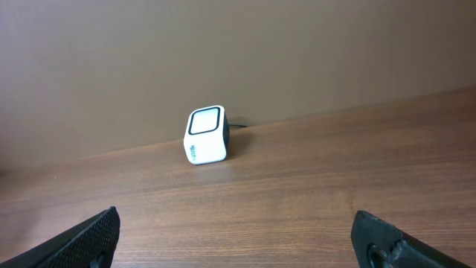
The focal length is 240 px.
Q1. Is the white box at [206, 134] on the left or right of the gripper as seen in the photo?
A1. left

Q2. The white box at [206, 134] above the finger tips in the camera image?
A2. yes

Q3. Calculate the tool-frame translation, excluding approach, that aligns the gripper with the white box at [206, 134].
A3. left by 65 mm / down by 142 mm

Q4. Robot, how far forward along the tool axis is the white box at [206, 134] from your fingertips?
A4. 389 mm

